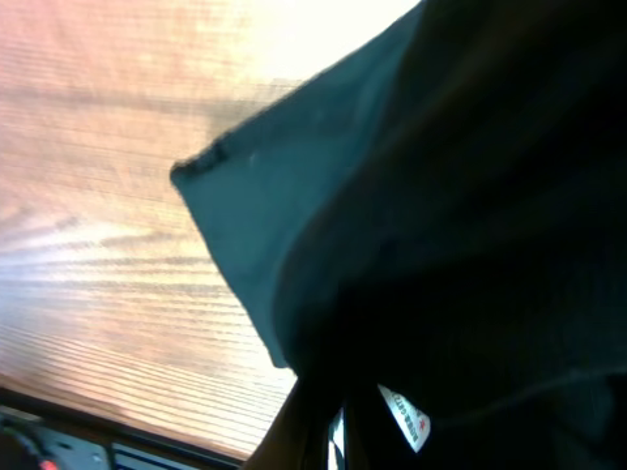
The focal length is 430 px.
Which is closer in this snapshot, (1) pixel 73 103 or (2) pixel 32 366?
(1) pixel 73 103

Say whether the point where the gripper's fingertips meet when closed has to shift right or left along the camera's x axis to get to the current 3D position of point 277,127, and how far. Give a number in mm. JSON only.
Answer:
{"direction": "left", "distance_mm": 25}

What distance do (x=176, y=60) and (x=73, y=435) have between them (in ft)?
1.121

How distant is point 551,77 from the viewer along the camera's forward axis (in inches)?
6.99

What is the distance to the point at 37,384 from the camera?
1.374 feet

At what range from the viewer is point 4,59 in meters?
0.289

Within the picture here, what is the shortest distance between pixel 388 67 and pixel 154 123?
15.0cm

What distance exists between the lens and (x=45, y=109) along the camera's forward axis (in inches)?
11.58

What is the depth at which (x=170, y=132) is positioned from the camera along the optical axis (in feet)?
0.882

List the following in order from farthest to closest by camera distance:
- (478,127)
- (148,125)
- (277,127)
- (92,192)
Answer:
(92,192)
(148,125)
(277,127)
(478,127)

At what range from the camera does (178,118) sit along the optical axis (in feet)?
0.864

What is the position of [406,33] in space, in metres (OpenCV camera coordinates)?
(0.046, -0.098, 0.203)

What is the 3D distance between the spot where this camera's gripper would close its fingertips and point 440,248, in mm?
119

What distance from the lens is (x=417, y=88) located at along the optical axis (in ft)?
0.667

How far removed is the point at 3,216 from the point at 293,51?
0.910 ft

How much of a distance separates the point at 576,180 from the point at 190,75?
0.212 metres

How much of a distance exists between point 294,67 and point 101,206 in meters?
0.178

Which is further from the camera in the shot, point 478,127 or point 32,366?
point 32,366

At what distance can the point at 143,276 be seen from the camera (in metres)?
0.321

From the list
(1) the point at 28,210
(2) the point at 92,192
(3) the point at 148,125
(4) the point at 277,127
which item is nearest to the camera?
(4) the point at 277,127

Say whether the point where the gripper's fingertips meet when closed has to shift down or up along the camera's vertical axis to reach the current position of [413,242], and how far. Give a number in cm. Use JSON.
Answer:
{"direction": "up", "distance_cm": 3.1}

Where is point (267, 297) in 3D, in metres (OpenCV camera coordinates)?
(-0.031, 0.042, 0.289)

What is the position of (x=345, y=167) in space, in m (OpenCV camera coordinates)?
(0.018, -0.037, 0.234)

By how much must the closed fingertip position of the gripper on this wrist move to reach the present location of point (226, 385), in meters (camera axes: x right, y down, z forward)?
(-0.072, 0.084, 0.241)

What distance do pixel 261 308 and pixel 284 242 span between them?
2.29 inches

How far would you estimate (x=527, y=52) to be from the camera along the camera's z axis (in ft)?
0.589

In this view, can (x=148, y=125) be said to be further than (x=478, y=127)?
Yes
